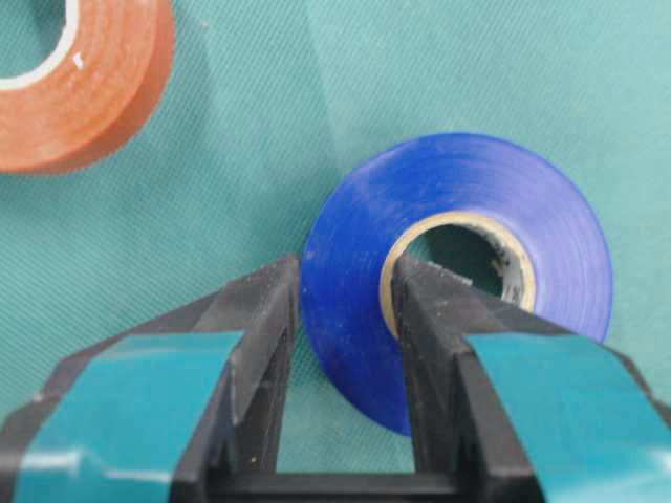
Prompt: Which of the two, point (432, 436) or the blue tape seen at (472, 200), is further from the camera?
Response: the blue tape seen at (472, 200)

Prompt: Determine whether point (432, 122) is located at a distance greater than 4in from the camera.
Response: yes

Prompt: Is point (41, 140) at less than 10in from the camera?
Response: yes

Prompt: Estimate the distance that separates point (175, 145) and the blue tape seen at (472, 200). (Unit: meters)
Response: 0.080m

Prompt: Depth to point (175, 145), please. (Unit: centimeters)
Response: 18.0cm

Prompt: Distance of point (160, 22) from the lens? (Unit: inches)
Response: 6.4in

